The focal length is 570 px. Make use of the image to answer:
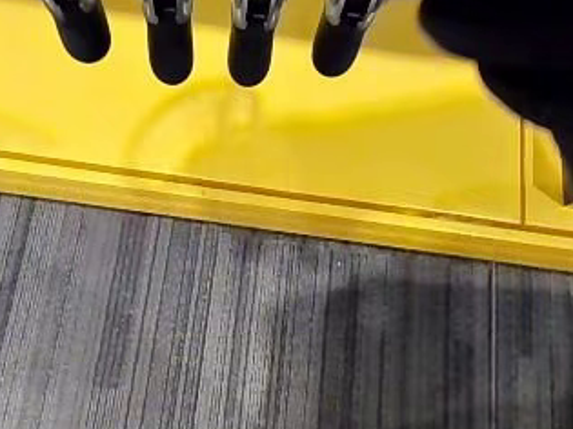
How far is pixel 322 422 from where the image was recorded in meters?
0.561

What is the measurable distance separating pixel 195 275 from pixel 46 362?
16.6 centimetres

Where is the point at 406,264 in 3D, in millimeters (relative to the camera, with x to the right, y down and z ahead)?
(119, 51, 594)

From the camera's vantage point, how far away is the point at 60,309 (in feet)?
1.749

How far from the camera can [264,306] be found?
568 millimetres

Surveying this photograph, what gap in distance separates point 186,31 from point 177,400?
449mm

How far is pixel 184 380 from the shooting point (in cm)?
54.6

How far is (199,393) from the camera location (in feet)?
1.796

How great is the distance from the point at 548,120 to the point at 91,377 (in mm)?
528

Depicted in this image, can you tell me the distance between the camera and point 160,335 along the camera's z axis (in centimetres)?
54.8

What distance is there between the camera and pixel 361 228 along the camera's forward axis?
19.24 inches

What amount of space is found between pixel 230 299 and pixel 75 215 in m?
0.178

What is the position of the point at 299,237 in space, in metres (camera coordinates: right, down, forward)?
(0.012, 0.023, 0.584)

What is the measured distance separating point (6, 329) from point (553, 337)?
53.8 centimetres

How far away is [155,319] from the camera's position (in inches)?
21.64

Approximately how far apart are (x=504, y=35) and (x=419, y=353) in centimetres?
54.5

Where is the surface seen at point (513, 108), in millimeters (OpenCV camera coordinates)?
(31, -15, 84)

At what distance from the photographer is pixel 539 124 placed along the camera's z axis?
83 millimetres
